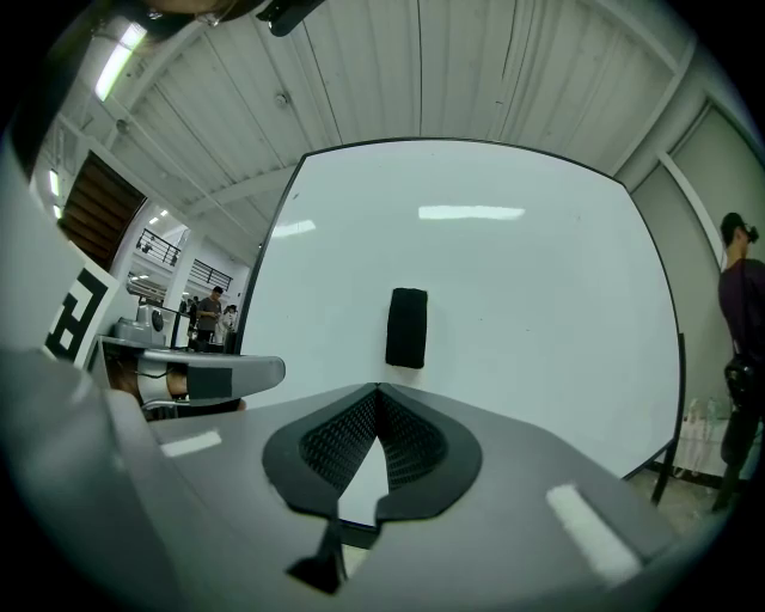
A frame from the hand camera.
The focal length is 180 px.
Q1. open gripper how much for the eraser? In inches, please.
A1. 2.0

